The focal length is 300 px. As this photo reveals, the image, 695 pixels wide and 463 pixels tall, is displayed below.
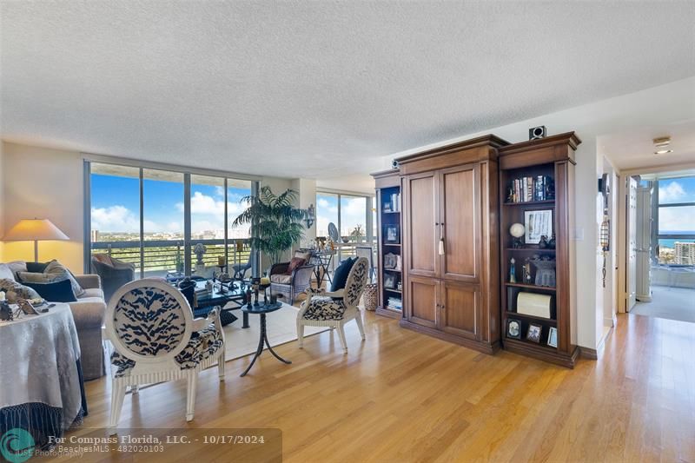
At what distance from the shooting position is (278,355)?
310 centimetres

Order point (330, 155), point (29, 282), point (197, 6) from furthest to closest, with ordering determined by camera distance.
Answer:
1. point (330, 155)
2. point (29, 282)
3. point (197, 6)

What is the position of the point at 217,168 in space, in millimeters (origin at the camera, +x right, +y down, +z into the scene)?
(-2702, -1301, 6152)

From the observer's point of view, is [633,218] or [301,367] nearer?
[301,367]

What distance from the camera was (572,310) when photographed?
3092 mm

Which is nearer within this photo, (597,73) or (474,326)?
(597,73)

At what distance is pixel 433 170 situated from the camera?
3.62 m

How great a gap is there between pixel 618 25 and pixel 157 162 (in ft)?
20.8

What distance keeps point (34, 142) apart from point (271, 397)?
500 cm

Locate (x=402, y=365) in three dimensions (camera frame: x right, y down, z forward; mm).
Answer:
(540, 1310, 2896)

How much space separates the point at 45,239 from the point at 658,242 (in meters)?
11.9

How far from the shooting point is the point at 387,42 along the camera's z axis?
6.53 feet

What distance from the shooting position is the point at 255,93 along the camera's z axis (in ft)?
9.02

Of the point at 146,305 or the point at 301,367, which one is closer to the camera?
the point at 146,305

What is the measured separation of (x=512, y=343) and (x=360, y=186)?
6.23m

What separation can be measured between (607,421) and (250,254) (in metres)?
6.37

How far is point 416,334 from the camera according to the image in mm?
3707

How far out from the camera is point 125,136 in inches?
156

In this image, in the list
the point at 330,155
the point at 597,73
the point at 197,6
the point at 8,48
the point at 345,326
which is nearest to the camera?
the point at 197,6

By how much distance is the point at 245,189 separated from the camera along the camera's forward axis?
22.7ft

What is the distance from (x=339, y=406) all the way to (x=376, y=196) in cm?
317

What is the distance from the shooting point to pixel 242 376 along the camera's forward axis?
2.67m

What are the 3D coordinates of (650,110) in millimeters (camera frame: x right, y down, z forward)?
(2762, -1101, 2697)
